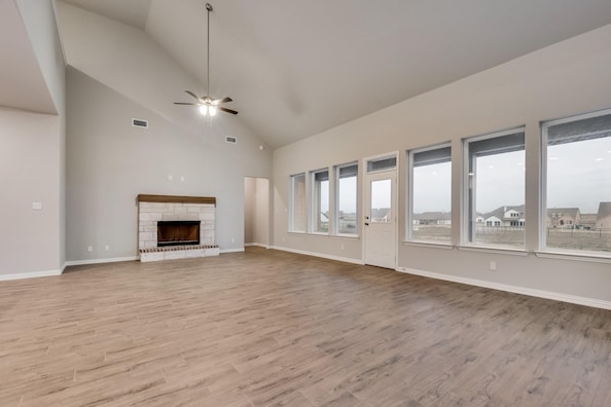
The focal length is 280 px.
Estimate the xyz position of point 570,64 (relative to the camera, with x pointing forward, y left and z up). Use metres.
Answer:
(3.55, -3.36, 1.77)

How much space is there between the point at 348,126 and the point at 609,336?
5479mm

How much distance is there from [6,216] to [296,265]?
508cm

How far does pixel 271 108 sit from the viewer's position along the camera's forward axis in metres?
7.41

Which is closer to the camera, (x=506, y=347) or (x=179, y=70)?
(x=506, y=347)

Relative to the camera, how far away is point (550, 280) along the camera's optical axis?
12.0ft

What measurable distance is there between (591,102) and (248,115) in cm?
711

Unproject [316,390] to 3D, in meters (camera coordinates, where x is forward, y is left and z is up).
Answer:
(1.80, -0.07, -1.19)

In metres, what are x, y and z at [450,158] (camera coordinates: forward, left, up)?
(5.01, -2.57, 0.79)

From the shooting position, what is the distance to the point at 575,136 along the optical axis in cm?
371

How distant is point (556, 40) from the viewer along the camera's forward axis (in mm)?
3589

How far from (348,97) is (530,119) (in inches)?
125

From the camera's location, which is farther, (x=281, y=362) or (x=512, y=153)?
(x=512, y=153)

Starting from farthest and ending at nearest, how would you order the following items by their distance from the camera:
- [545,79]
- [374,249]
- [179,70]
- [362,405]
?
[179,70] → [374,249] → [545,79] → [362,405]

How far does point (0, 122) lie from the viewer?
15.8 ft

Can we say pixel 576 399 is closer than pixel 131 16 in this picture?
Yes

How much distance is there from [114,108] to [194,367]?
22.2ft

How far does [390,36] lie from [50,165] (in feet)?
20.1

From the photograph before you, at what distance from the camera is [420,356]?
223cm

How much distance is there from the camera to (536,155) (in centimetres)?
385

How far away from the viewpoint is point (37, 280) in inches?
189

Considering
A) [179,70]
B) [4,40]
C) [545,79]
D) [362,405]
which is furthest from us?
[179,70]

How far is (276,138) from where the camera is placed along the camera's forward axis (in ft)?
28.3
